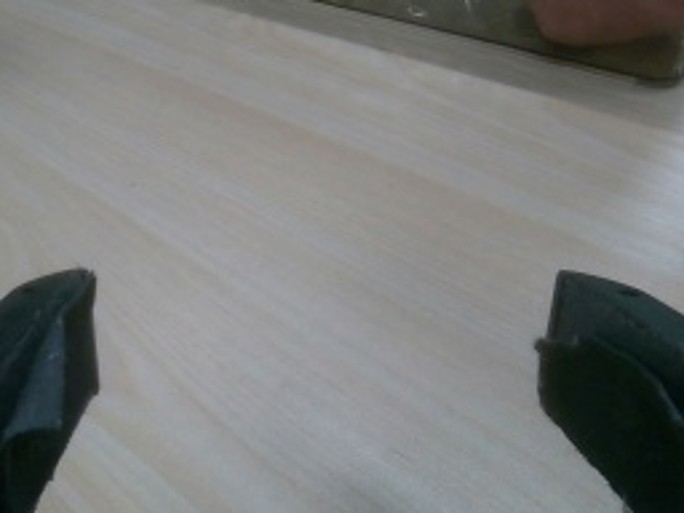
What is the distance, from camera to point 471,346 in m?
0.173

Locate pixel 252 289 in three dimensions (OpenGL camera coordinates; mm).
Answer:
(-30, -11, -190)

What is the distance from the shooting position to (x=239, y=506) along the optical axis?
5.65 inches

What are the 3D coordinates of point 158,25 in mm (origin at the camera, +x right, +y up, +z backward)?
(-107, 135, -327)

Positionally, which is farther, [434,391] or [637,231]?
[637,231]

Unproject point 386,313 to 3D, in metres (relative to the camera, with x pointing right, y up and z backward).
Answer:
(0.013, -0.018, -0.182)

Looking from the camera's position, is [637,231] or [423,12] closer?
[637,231]

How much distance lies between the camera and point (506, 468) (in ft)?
0.489

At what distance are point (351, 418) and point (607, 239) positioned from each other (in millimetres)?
103

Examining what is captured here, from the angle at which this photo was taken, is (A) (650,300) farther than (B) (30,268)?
No

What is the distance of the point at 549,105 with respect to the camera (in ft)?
0.812

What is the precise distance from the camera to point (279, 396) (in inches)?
6.46

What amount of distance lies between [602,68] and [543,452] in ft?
0.579

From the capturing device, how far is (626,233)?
0.654ft

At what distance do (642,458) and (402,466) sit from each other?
7.6cm

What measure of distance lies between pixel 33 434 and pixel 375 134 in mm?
195

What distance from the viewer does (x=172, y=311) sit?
0.611 ft

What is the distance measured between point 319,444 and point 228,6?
0.274 meters

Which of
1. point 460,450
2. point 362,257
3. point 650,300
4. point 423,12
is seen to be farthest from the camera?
point 423,12

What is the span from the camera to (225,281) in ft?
0.634

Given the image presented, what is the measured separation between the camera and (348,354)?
6.80 inches

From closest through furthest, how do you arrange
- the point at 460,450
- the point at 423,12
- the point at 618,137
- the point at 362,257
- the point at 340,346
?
1. the point at 460,450
2. the point at 340,346
3. the point at 362,257
4. the point at 618,137
5. the point at 423,12

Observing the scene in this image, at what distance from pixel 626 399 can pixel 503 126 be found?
17.3 centimetres
